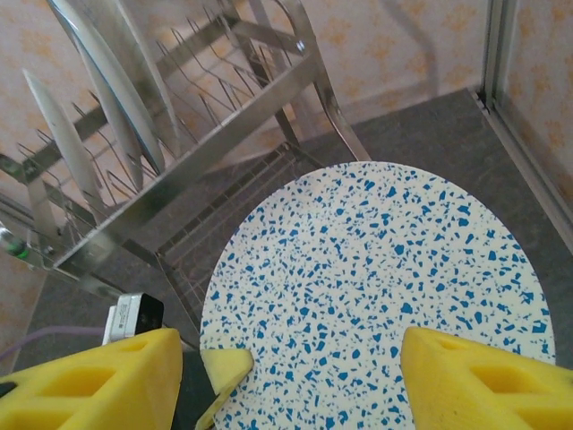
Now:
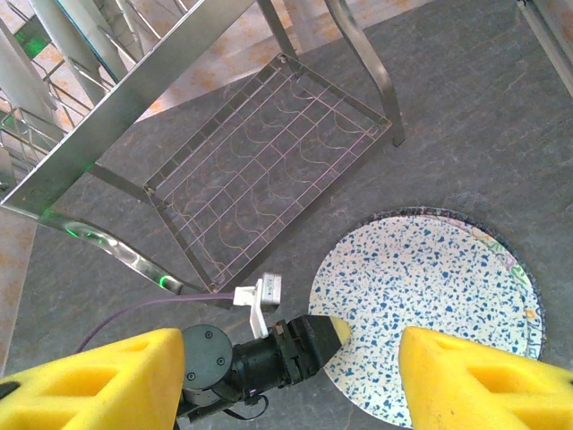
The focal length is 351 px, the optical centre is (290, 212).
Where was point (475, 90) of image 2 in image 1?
[452, 180]
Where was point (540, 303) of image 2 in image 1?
hidden
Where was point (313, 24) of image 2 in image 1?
[314, 118]
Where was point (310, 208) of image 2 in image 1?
hidden
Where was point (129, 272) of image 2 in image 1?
hidden
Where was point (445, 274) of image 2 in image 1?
hidden
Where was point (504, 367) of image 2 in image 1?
on the gripper
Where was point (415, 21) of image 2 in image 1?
[400, 120]
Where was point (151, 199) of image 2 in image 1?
[161, 263]
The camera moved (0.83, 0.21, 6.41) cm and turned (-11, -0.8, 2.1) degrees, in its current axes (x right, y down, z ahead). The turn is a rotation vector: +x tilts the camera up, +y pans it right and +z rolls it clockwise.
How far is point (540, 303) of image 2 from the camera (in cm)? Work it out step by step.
Same point in image 1: hidden, so can't triangulate
Depth ≈ 39.5 cm
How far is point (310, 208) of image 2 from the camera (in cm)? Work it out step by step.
Same point in image 1: hidden, so can't triangulate
Depth ≈ 50.8 cm
